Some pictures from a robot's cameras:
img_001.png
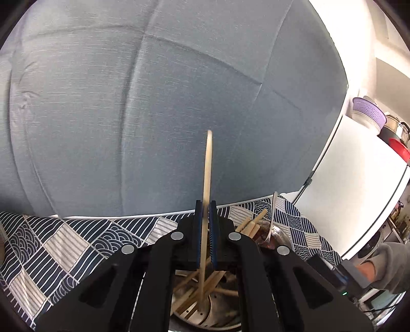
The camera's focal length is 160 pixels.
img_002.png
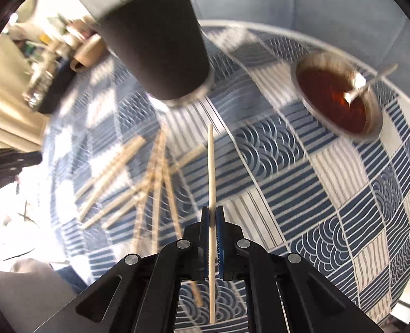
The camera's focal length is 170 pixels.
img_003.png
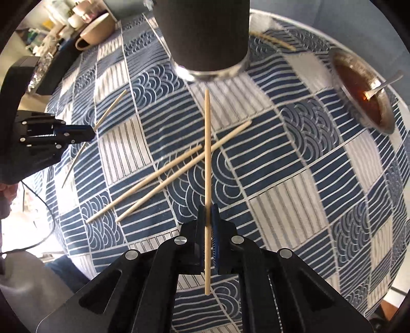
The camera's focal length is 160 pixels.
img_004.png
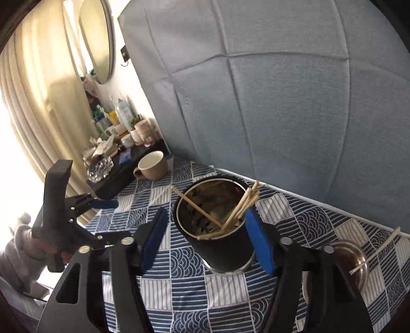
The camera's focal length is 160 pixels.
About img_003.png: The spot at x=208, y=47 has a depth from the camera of 13 cm.
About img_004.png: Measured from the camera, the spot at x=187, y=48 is 27 cm away.
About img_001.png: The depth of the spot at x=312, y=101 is 33 cm.
